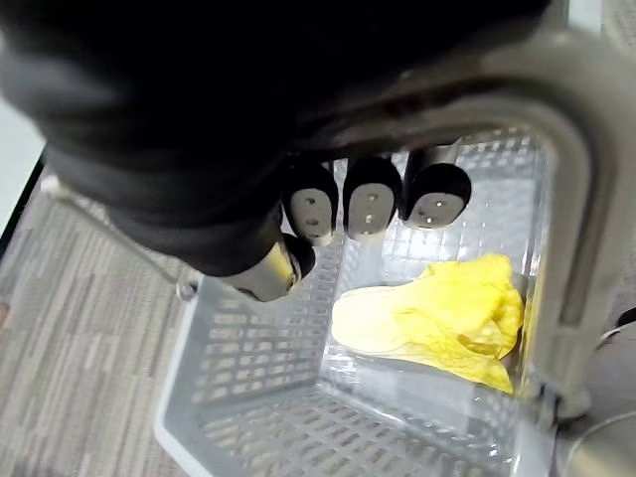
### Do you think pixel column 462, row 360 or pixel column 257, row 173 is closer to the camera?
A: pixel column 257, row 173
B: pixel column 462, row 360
A

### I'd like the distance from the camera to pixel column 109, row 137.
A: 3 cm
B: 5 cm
B

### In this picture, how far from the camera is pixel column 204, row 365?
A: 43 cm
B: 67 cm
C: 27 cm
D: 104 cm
C

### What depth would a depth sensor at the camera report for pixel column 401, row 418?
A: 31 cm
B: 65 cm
A

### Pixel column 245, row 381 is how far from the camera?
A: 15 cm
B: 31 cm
B

